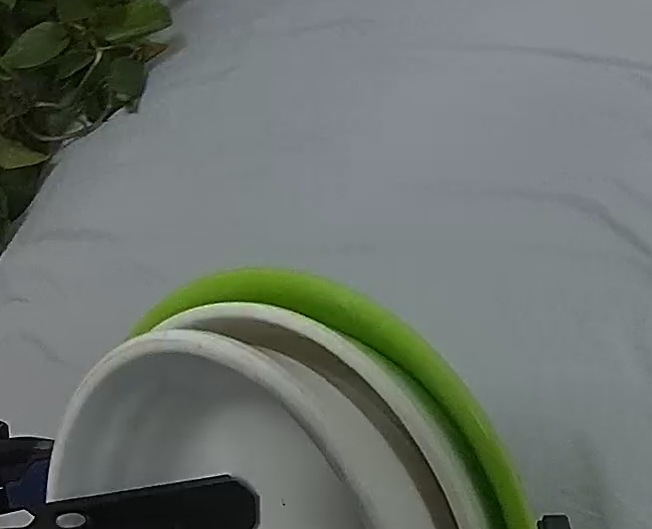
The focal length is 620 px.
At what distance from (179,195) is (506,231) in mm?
280

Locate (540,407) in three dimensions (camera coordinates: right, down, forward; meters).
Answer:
(0.093, 0.062, 0.251)

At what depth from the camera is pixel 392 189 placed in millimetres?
371

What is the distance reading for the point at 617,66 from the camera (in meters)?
0.344

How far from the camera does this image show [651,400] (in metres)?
0.230

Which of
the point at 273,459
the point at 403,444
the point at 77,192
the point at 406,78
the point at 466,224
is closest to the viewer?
the point at 403,444

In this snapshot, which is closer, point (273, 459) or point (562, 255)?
point (273, 459)

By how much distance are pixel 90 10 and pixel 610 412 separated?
27.17 inches

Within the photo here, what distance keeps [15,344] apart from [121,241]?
14.9 cm

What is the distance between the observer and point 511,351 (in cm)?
27.3

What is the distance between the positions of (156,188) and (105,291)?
97 millimetres

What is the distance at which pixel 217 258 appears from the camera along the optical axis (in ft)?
1.373

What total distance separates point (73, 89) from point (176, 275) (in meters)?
0.378

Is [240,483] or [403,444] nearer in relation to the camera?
[403,444]

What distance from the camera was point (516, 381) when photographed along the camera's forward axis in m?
0.264

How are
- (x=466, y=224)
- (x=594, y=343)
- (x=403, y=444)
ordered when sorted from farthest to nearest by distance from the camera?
(x=466, y=224)
(x=594, y=343)
(x=403, y=444)

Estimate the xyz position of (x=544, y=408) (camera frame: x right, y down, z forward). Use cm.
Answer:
(9.4, 6.2, 25.0)

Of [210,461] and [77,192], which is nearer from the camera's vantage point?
[210,461]

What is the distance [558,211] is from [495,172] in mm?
49

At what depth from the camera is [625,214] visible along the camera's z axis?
0.282 meters

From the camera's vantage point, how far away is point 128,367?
0.418 feet

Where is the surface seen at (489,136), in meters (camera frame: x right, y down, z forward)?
(0.094, -0.079, 0.358)

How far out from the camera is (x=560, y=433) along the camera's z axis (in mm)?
240
